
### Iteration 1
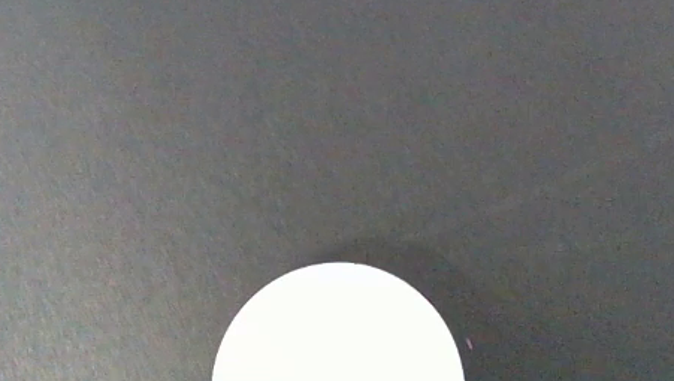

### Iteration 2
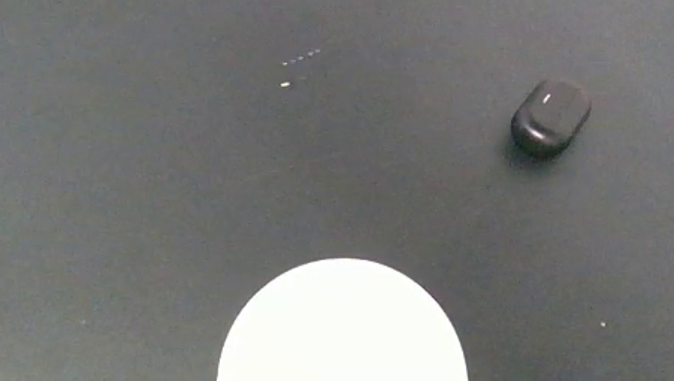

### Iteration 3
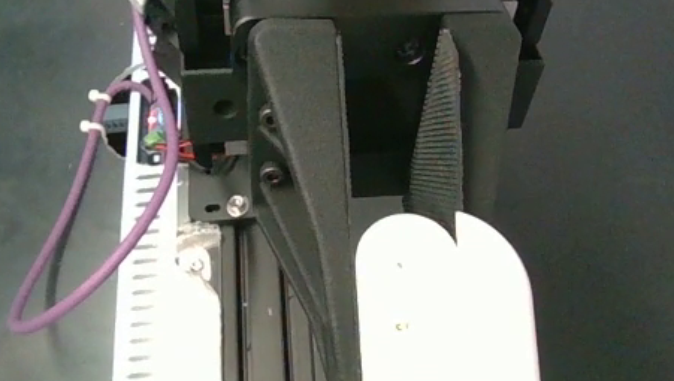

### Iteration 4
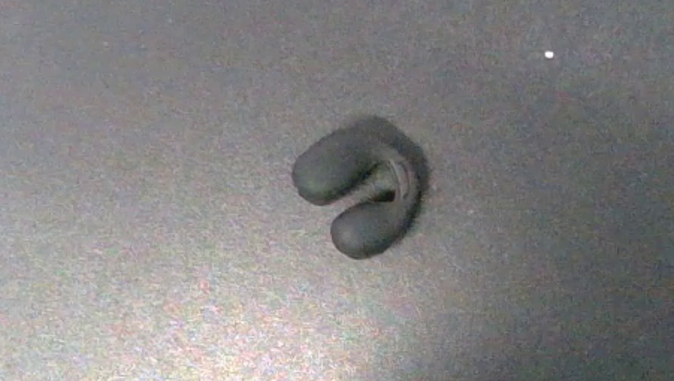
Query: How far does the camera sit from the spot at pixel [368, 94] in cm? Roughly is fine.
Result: About 14 cm.
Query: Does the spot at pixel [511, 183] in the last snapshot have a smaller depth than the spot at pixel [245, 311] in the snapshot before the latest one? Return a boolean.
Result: True
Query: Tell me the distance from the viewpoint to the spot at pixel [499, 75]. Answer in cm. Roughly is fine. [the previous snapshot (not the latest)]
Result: About 16 cm.
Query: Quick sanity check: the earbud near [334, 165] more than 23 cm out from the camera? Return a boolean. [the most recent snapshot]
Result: False
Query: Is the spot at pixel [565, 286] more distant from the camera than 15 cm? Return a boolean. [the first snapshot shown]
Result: False
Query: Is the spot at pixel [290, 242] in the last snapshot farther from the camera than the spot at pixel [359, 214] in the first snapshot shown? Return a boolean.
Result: True
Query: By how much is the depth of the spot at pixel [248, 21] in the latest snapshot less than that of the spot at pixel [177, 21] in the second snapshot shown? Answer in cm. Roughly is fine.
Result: 31 cm.
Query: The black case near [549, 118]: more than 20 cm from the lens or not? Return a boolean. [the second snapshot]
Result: True
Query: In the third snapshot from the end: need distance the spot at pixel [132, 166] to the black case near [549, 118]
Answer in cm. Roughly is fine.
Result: About 26 cm.
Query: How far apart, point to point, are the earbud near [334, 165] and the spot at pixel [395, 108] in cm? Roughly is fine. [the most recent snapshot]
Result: About 2 cm.
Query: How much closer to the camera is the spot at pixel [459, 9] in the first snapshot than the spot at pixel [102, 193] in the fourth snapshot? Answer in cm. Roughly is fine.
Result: 4 cm.
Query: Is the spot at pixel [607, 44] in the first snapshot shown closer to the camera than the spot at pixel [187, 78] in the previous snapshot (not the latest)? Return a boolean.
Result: True
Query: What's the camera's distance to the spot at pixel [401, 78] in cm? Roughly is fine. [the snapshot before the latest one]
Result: About 17 cm.
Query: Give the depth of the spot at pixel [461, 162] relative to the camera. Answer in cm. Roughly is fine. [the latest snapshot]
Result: About 13 cm.
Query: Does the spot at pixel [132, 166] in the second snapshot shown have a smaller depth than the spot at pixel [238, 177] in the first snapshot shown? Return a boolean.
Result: False
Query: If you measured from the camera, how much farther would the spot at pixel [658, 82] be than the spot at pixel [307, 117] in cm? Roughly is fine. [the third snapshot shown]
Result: About 35 cm.
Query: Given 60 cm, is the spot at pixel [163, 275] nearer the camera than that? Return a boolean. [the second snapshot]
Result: True
